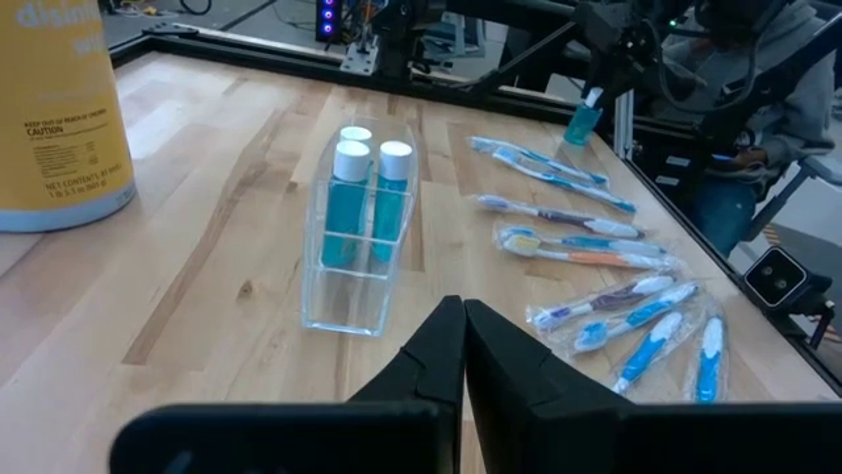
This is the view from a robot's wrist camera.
Prompt: Which appears later when sweeping across the photo from right to left, the toothbrush at column 638, row 362 or the white cap at column 351, row 159?
Response: the white cap

Prompt: If this photo were cropped to just its left half, would most of the toothbrush at column 638, row 362 survive the crop?
Response: no

